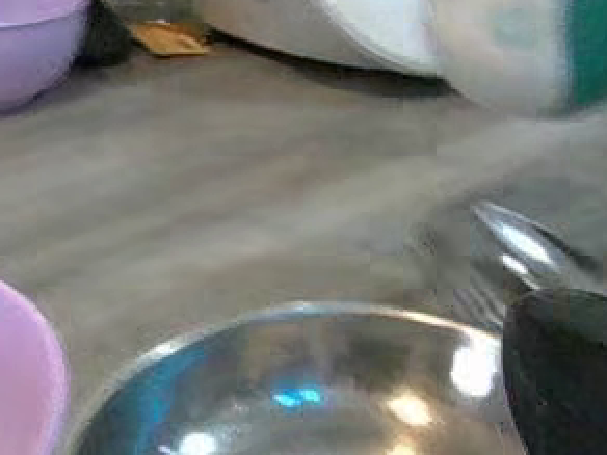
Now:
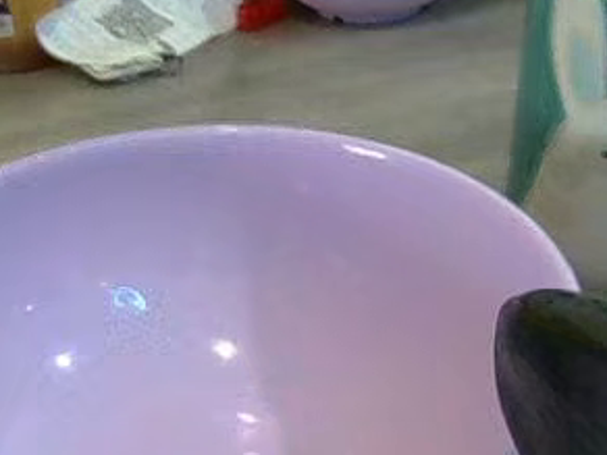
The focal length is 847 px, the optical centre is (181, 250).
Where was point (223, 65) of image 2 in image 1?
out of view
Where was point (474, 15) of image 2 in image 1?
[84, 100]
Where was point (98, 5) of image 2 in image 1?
out of view
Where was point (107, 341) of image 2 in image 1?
out of view
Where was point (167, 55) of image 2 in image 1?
out of view
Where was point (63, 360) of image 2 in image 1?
out of view
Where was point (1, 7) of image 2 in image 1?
out of view
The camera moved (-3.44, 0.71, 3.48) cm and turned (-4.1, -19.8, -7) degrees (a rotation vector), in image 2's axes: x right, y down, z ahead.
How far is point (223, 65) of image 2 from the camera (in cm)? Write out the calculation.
Match in image 1: out of view, so can't triangulate
Depth ≈ 47.5 cm
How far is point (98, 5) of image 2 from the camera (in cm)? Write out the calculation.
Match in image 1: out of view, so can't triangulate
Depth ≈ 51.0 cm
